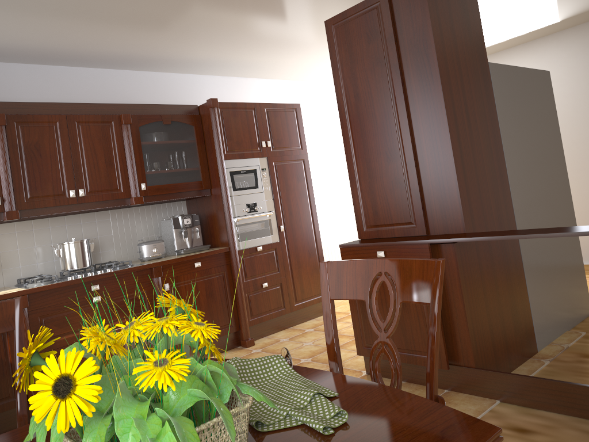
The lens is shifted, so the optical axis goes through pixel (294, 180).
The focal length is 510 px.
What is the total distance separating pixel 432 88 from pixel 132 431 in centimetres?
247

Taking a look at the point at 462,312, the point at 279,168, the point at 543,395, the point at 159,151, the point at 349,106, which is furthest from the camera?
the point at 279,168

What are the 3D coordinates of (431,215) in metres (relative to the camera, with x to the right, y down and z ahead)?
(0.75, 0.19, 2.80)

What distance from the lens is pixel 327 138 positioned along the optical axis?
19.5ft

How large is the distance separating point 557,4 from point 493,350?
3.25 m

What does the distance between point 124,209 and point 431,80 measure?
274cm

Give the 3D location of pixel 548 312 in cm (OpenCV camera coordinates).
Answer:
(157, 82, 315)

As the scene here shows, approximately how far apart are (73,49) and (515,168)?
316cm

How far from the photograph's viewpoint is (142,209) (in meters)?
4.33

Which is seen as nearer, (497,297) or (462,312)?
(462,312)

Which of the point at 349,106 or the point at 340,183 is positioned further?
the point at 340,183

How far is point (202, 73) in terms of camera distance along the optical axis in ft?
16.0

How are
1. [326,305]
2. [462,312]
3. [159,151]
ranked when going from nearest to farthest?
[326,305] < [462,312] < [159,151]

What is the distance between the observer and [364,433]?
0.71 metres

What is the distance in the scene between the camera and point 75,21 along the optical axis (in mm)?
3248

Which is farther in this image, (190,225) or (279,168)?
(279,168)

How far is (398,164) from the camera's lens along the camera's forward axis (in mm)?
2901

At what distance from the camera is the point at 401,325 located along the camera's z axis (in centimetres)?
277

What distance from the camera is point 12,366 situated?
120 inches

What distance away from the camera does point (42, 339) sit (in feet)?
2.25

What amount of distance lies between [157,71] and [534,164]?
3197mm

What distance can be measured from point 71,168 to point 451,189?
2.54m

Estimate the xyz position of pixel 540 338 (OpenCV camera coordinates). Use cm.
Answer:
(147, 95, 304)
